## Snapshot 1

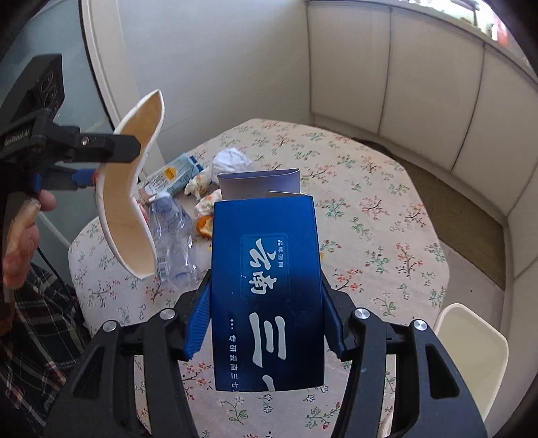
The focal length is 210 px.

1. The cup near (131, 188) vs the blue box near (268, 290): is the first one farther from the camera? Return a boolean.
true
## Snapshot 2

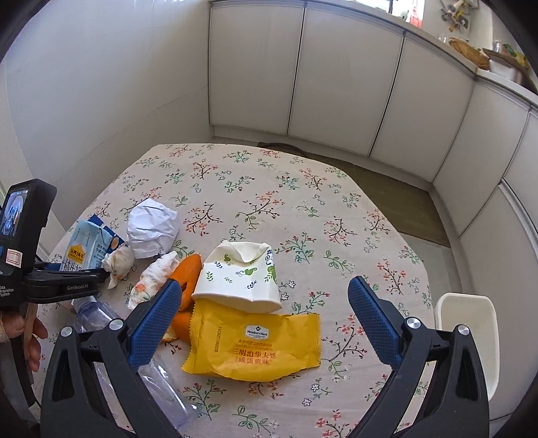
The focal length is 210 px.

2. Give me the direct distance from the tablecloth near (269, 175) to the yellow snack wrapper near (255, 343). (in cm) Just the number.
27.1
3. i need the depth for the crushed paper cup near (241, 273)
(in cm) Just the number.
21.0
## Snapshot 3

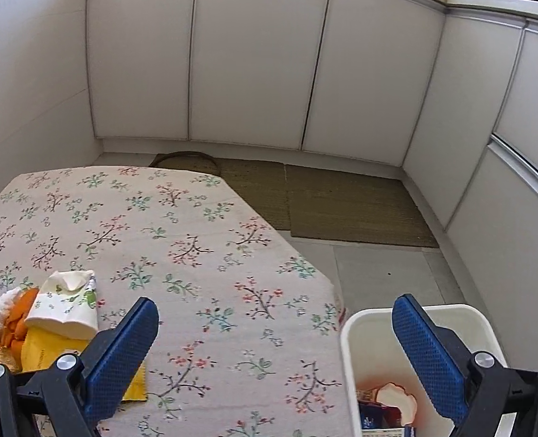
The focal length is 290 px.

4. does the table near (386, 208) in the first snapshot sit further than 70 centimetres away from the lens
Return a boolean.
false
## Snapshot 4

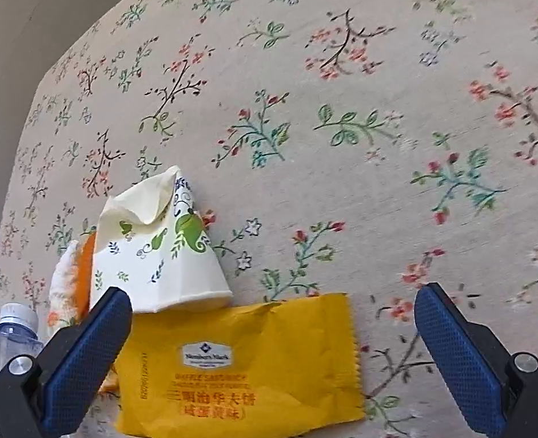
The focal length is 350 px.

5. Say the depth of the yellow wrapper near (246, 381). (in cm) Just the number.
15.1
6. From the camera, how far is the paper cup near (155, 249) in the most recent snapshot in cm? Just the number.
17.5
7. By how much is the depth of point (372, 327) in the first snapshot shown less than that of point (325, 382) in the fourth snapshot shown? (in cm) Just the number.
7.5
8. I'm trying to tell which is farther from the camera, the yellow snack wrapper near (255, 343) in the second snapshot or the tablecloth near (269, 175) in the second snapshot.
tablecloth
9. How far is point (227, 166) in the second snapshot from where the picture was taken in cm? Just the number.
36.2
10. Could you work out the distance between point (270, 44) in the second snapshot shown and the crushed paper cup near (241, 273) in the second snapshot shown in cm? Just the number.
85.7
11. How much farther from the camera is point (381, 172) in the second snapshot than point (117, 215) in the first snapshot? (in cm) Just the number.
78.3
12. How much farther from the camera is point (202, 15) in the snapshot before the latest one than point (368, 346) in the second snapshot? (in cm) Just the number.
52.7
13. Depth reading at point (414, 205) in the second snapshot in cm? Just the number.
79.3
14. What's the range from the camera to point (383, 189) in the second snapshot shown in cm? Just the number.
83.7
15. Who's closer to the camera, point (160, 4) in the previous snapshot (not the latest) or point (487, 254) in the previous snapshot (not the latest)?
point (487, 254) in the previous snapshot (not the latest)
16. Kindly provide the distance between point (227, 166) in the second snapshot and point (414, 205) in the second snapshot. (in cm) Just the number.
88.8
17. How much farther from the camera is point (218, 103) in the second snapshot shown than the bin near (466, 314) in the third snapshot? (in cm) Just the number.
54.4
